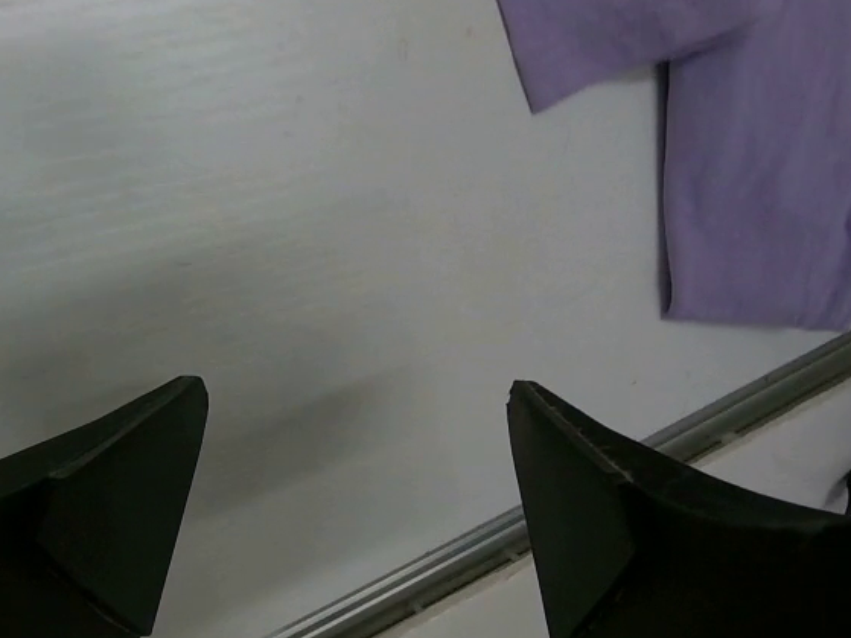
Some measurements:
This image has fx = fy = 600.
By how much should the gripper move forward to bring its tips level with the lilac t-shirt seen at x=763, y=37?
Approx. 17.7 cm.
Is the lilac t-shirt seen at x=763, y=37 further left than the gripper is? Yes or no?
No.
